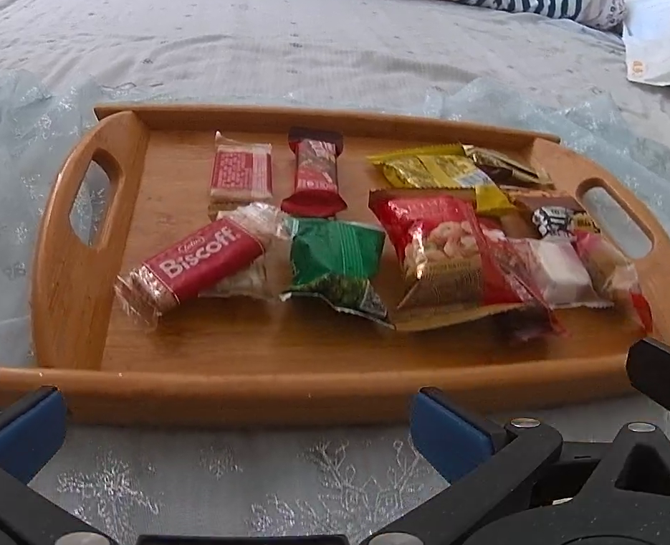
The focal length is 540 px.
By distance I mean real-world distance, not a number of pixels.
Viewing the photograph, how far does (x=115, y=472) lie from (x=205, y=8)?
763 millimetres

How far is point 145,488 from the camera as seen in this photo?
0.171 metres

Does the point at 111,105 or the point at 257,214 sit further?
the point at 111,105

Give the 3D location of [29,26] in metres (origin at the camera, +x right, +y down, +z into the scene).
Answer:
(-0.428, -0.360, 0.623)

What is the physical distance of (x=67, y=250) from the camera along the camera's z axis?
219 millimetres

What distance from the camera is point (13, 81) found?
35.1 centimetres

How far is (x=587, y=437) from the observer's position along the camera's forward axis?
0.220 metres

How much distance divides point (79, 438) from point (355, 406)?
0.106 metres

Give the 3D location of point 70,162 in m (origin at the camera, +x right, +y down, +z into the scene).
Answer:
(-0.139, -0.059, 0.255)

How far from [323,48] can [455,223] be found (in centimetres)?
41.6

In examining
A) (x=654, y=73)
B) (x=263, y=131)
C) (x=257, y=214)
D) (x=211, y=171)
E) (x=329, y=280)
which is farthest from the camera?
(x=654, y=73)

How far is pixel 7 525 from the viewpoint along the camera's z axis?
0.057 metres

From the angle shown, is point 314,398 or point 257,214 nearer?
point 314,398

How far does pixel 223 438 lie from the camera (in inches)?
7.61

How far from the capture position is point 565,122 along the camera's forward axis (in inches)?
19.18

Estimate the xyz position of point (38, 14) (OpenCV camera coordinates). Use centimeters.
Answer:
(-45.9, -41.8, 68.9)

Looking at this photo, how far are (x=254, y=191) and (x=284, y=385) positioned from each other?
0.147 m

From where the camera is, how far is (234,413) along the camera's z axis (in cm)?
19.0

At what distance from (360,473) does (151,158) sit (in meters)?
0.247

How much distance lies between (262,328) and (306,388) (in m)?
0.052

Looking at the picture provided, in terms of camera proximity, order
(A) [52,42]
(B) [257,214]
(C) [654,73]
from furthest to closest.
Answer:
(C) [654,73]
(A) [52,42]
(B) [257,214]

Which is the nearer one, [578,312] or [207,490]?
[207,490]

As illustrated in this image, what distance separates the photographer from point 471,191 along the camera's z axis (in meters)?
0.298
